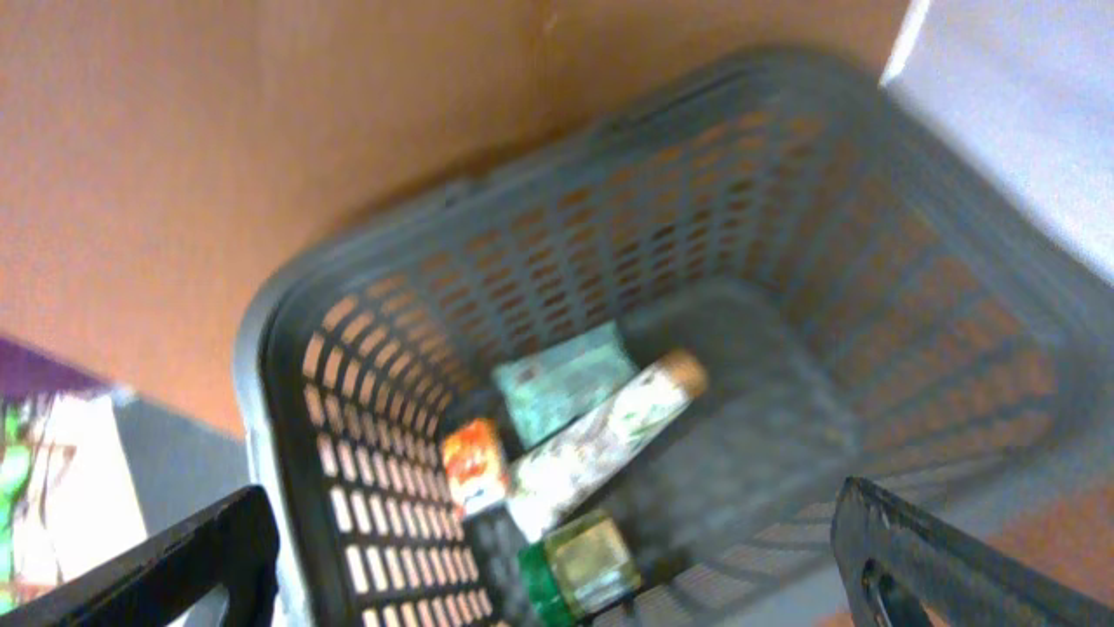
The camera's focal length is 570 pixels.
Query: quick one: in the image, would the green ribbed lid go down or up to get to the pale green packet?
Result: up
Query: if the fingers only open to 3 cm, is the pale green packet narrow enough for them?
Result: no
